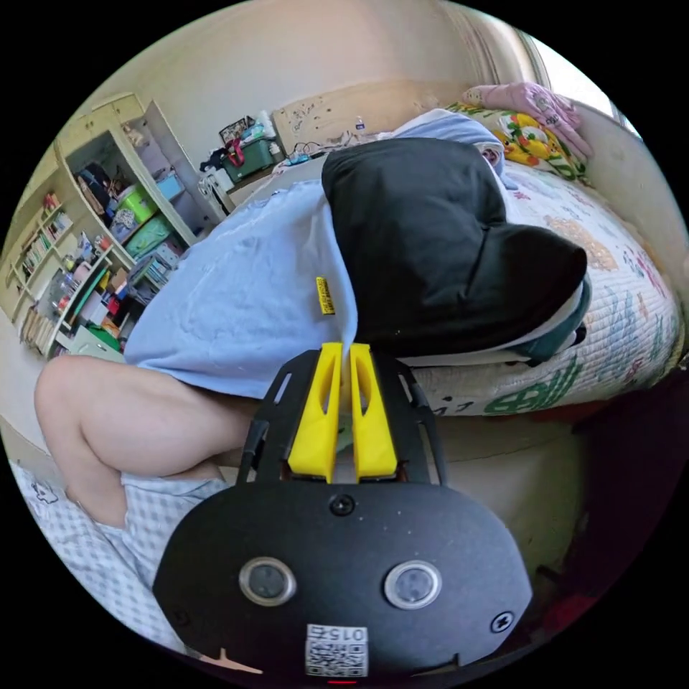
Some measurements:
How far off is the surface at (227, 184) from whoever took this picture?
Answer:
Estimated at 1.87 metres.
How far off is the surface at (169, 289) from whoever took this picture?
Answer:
Estimated at 0.46 metres.
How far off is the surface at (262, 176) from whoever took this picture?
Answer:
Estimated at 1.75 metres.
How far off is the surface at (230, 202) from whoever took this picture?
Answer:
Estimated at 2.04 metres.
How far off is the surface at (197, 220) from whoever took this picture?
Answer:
Estimated at 2.51 metres.
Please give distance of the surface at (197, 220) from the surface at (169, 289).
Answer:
About 3.56 metres.
